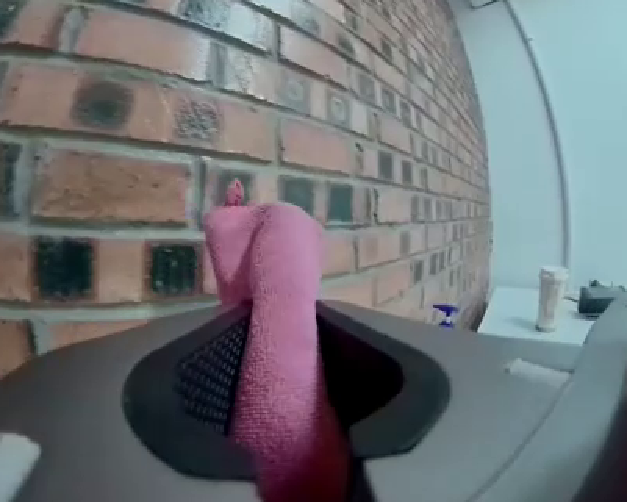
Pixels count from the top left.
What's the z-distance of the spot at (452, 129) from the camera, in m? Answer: 0.607 m
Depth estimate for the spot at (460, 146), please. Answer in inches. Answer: 26.2 in
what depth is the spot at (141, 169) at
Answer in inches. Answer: 5.2 in
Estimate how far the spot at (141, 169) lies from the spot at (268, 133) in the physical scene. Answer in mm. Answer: 119 mm
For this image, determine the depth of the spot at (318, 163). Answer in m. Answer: 0.249 m
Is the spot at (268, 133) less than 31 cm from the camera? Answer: yes
